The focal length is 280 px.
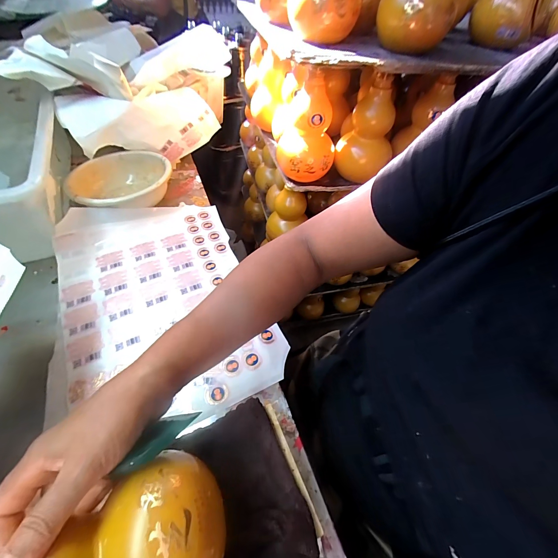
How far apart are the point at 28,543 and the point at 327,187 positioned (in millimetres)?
536

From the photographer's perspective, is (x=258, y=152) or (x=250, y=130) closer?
(x=258, y=152)

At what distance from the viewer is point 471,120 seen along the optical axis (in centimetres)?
18.7

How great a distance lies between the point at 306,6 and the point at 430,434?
1.668 ft

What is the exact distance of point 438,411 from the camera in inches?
7.87

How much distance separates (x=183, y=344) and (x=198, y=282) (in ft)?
0.78

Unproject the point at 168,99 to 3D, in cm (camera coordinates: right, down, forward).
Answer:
(-22.9, -37.1, 58.1)

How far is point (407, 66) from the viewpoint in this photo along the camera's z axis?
0.38 m

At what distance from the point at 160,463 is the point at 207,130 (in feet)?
2.20

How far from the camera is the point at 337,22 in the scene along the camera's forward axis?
15.24 inches

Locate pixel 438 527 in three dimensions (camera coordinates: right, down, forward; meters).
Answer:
(0.111, 0.172, 0.194)

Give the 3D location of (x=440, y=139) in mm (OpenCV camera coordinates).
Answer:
(117, -101, 204)

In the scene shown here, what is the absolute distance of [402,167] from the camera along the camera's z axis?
23.2 centimetres

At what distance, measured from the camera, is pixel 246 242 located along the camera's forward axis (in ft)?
3.93

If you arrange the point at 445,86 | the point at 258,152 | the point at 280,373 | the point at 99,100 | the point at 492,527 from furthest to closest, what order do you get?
the point at 258,152
the point at 99,100
the point at 445,86
the point at 280,373
the point at 492,527

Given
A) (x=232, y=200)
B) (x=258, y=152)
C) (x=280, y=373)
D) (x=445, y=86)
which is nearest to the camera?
(x=280, y=373)

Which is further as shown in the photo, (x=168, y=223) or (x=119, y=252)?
(x=168, y=223)

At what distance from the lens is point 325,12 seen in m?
0.38

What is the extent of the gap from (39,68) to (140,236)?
0.35 meters

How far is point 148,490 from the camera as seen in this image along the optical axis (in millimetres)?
190

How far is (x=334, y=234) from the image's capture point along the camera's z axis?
0.951ft

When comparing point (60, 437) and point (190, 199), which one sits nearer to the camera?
point (60, 437)

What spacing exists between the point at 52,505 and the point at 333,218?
0.30m
